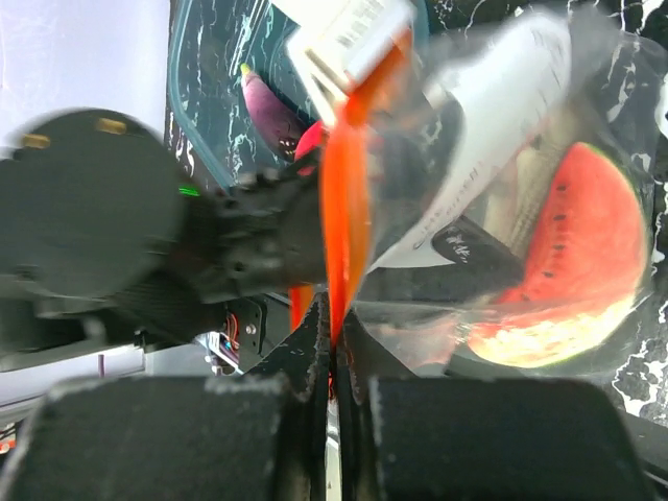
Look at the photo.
- Distance of pixel (555, 354) from camera < 63 cm? Reply YES or NO.
- YES.
- is pixel (126, 119) further away than 18 cm from cam
Reply YES or NO.
- NO.
- Which is the more distant of pixel (373, 361) and pixel (469, 260)?
- Pixel (469, 260).
- Need to know the nearer one: pixel (108, 214) or pixel (407, 162).
- Pixel (108, 214).
- What's the distance from my viewpoint to pixel (221, 97) in cm? A rough figure will do.
- ~57 cm.
